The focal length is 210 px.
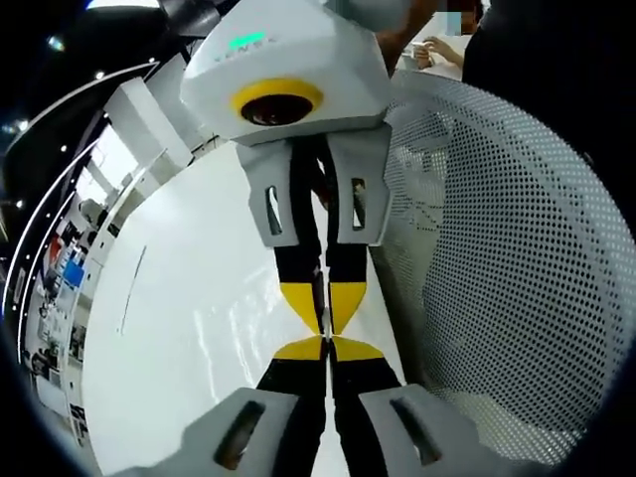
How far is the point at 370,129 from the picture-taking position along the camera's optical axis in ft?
0.30

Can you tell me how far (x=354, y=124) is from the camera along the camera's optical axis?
8.6cm

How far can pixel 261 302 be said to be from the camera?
0.24m

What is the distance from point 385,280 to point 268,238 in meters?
0.14

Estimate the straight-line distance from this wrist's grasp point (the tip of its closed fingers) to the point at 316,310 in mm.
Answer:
10

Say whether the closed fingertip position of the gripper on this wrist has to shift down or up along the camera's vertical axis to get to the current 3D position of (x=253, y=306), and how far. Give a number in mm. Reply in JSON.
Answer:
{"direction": "down", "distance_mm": 29}

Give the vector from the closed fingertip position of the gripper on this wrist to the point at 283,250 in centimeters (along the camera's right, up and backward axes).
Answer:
(-2.1, 4.4, 0.2)

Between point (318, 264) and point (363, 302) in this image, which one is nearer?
point (318, 264)

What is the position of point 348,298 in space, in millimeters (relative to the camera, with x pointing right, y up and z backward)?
(15, -36, -125)

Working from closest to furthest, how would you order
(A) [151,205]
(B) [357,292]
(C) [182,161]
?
(B) [357,292], (A) [151,205], (C) [182,161]

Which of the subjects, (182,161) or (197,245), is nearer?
(197,245)

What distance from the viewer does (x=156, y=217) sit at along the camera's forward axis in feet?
1.84

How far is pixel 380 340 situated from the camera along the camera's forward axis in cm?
17.1

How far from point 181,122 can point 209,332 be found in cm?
521.8

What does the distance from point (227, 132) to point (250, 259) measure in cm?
23.5

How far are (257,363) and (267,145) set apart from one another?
0.21m

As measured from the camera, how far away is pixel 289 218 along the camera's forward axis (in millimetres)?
114

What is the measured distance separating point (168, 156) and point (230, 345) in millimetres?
4020

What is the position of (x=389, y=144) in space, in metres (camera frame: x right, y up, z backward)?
(0.033, 0.047, -0.093)

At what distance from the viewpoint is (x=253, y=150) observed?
0.10m

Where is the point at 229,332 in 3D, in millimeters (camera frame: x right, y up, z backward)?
(-117, -114, -223)

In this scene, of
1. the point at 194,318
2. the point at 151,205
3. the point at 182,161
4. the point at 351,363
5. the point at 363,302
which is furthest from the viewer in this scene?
the point at 182,161

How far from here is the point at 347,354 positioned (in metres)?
0.09

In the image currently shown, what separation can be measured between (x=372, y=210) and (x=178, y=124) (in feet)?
17.61

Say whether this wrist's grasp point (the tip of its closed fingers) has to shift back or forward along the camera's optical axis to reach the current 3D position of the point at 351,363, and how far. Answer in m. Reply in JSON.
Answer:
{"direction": "back", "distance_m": 0.043}

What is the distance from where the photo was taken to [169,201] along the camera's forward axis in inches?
23.31
